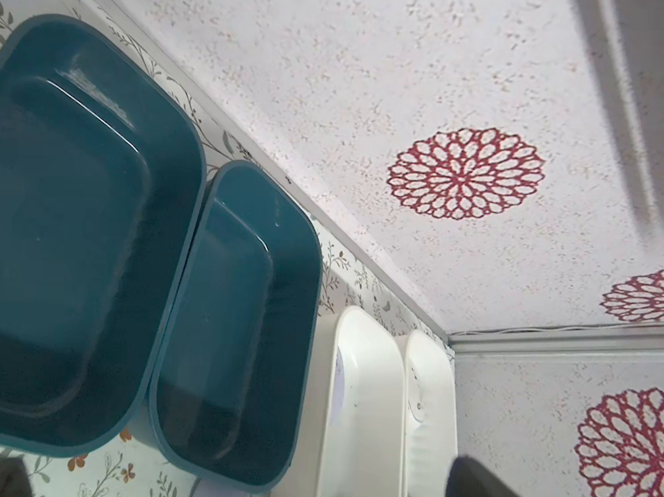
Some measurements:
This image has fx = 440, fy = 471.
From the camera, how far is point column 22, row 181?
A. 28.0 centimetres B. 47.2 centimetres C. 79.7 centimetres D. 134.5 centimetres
A.
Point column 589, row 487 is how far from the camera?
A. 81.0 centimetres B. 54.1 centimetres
A.
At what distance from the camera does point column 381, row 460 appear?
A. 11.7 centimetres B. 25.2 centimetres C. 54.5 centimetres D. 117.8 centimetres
C.
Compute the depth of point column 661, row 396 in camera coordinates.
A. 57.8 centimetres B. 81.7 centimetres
B.
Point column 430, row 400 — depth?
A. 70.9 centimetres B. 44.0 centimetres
A.
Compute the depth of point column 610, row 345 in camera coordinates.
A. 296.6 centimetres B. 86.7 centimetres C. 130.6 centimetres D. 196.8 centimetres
B.
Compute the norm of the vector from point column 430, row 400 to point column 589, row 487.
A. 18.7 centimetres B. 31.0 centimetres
B.
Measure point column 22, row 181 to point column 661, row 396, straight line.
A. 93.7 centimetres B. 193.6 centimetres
A.
